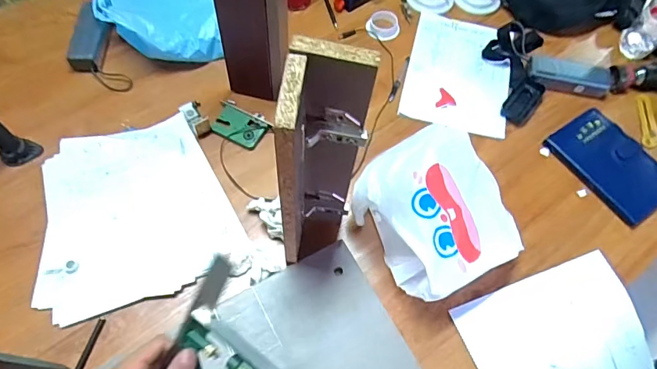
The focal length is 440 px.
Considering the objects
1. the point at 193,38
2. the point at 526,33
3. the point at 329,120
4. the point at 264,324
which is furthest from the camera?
the point at 526,33

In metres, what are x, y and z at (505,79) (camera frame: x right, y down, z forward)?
(0.365, -0.216, 0.908)

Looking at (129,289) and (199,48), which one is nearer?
(129,289)

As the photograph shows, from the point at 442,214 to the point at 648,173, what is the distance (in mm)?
458

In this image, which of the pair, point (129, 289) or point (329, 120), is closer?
point (329, 120)

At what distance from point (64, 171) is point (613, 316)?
93.3 centimetres

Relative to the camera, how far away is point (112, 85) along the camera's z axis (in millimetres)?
857

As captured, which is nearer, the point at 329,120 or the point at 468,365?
the point at 329,120

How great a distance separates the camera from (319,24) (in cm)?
97.1

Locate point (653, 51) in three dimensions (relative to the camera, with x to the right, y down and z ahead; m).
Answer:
(0.690, -0.283, 0.937)

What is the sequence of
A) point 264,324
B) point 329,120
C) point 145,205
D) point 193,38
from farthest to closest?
point 193,38 > point 145,205 > point 264,324 > point 329,120

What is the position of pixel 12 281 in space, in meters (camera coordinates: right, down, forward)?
(-0.500, 0.153, 0.697)

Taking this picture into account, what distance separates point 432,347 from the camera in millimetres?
665

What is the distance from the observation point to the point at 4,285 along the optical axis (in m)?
0.69

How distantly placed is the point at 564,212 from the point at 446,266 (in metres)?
0.31

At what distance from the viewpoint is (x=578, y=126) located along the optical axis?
845 millimetres

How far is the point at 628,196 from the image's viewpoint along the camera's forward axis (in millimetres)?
777

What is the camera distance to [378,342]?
640mm

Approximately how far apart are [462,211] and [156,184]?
1.671ft

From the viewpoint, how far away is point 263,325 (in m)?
0.65

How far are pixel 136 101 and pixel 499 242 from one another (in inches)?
27.37

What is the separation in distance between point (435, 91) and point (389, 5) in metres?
0.26

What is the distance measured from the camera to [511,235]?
2.241 ft
